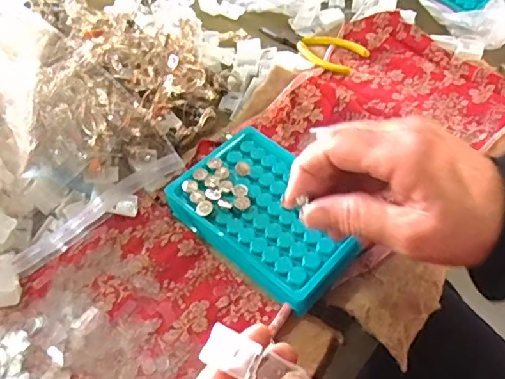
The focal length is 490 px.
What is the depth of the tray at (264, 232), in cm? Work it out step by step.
Opposite edges: (202, 159), (339, 276)
Actual size parallel to the image plane ≈ 13.6 cm
Size in pixels = √((339 − 202)² + (276 − 159)²) = 180 px
Depth = focal length × actual size ÷ size in pixels = 490 × 13.6 ÷ 180 = 37.0 cm
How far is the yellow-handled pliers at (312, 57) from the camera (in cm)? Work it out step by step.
Opposite edges: (263, 27), (368, 57)
Actual size parallel to the image plane ≈ 11.8 cm
Size in pixels = √((368 − 263)² + (57 − 27)²) = 109 px
Depth = focal length × actual size ÷ size in pixels = 490 × 11.8 ÷ 109 = 53.0 cm
